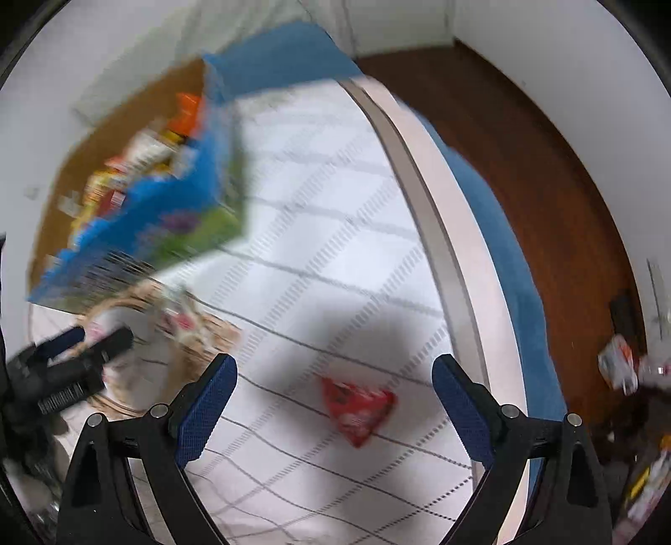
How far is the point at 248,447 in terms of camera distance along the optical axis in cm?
22.9

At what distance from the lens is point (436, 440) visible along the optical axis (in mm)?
191

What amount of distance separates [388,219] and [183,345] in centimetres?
25.2

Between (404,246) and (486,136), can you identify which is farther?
(486,136)

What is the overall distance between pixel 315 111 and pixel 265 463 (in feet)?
1.336

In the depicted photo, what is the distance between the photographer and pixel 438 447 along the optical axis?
189mm

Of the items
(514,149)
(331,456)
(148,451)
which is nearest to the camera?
(148,451)

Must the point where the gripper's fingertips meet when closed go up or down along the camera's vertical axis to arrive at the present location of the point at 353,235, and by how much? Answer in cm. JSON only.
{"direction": "up", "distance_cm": 8.2}

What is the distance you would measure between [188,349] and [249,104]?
338 millimetres

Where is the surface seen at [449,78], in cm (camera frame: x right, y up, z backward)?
(70.1, 127.7, -110.7)

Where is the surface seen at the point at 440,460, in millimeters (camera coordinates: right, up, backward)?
(95, -160, -186)

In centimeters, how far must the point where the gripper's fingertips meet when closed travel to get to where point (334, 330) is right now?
9.7

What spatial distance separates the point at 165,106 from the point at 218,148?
0.724ft

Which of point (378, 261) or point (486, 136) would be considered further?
point (486, 136)

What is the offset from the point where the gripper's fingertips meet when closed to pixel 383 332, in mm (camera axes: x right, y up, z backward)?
(40, -3, -88)

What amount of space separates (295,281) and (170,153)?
0.693ft

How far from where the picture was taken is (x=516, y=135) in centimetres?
97.4

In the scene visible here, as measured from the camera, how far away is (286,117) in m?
0.271

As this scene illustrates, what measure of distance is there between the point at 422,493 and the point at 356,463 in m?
0.075

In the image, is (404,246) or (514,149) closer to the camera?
(404,246)

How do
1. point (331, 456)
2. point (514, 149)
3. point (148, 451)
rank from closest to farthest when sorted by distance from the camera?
point (148, 451), point (331, 456), point (514, 149)

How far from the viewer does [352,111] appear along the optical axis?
26.0 centimetres

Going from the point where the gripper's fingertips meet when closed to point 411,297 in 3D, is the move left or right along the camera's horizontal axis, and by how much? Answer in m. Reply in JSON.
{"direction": "right", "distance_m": 0.063}

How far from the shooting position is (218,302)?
250mm

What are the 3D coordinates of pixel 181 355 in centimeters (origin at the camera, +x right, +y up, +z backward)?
(-17.3, -7.8, -24.8)

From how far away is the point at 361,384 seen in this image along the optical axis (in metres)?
0.216

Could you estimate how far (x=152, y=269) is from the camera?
0.243 metres
